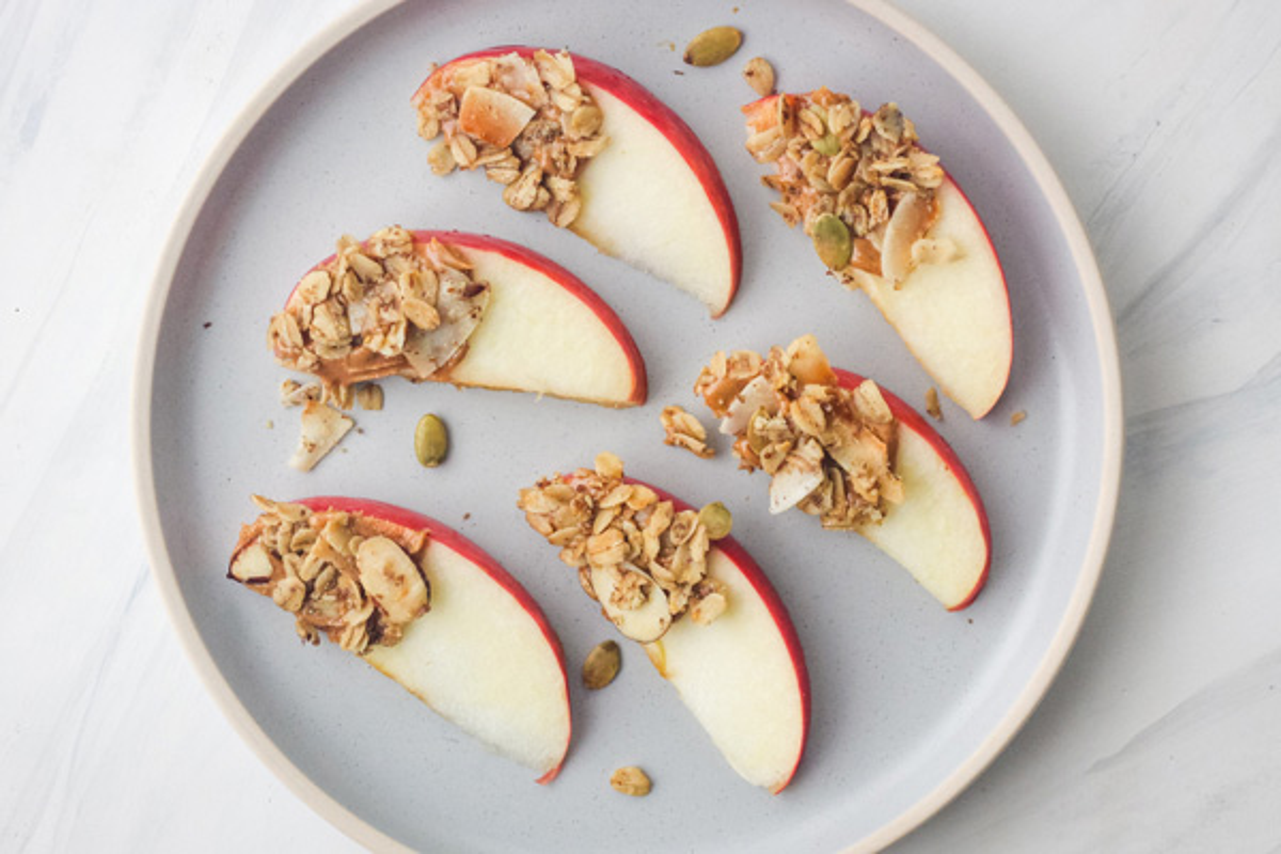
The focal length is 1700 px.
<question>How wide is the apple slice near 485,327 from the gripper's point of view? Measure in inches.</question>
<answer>About 1.2 in</answer>
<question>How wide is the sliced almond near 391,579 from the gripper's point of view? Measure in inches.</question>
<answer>About 0.4 in</answer>
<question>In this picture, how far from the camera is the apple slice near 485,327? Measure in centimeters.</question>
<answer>About 34.1 cm</answer>
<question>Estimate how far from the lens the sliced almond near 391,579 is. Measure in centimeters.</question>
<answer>About 33.4 cm</answer>
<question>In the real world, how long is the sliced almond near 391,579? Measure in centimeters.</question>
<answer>About 1.8 cm</answer>
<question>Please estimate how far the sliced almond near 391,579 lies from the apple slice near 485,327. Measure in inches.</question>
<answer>About 2.1 in</answer>
